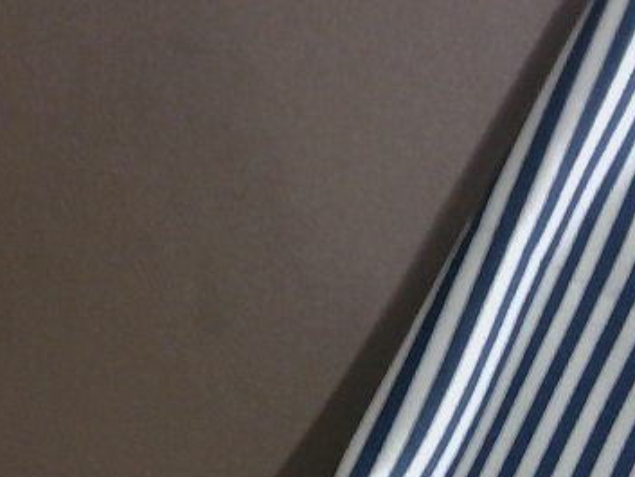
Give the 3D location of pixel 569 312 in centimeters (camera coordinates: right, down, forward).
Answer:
(4.8, 1.4, 16.0)

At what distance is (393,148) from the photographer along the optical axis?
0.499 ft

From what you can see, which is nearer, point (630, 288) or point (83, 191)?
point (83, 191)

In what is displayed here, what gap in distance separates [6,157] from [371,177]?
6.2cm

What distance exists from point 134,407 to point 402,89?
7.4 cm

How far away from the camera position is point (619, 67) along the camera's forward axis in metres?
0.160

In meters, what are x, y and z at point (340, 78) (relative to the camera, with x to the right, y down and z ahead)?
(0.004, -0.028, 0.150)

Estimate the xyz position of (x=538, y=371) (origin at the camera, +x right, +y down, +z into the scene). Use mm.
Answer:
(42, 25, 158)

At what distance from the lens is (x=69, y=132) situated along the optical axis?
0.141 metres

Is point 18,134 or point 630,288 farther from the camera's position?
point 630,288

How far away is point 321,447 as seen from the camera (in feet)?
0.493

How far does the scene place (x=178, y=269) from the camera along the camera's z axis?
0.145 meters

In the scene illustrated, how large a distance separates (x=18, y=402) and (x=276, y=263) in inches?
1.97

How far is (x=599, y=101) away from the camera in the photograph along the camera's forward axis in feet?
0.522

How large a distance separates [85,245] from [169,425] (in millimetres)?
34

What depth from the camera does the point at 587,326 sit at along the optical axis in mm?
160

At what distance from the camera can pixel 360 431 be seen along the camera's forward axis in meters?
0.151

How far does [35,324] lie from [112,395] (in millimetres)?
18

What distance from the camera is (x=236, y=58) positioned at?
0.146 metres
